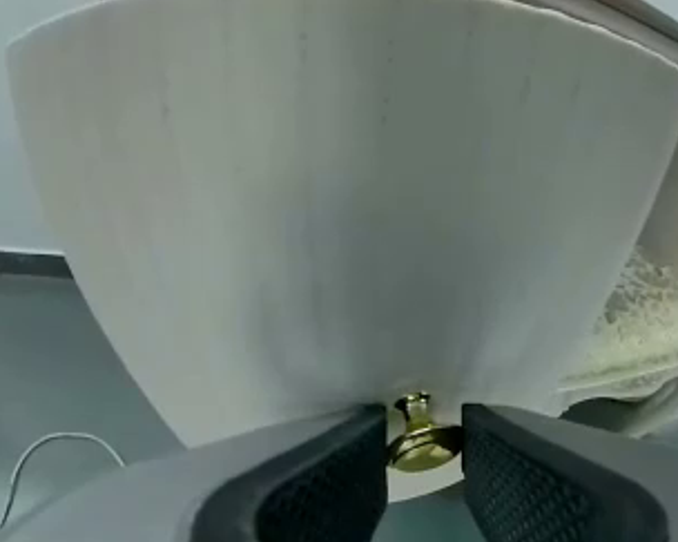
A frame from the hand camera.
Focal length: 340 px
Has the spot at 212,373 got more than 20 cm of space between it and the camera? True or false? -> False.
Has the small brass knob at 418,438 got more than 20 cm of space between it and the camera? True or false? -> False.
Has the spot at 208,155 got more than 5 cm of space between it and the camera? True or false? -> True.
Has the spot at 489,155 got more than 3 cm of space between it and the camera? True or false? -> True.
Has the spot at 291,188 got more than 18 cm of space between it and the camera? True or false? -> False.
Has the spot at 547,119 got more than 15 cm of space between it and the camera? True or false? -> False.
